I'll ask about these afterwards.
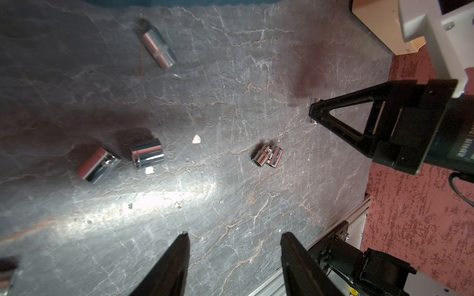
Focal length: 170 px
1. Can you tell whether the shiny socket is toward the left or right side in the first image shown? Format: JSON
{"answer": "left"}
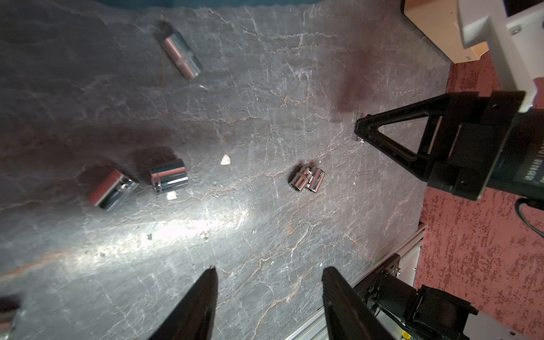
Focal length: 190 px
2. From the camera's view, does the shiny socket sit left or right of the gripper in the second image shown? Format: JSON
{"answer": "left"}
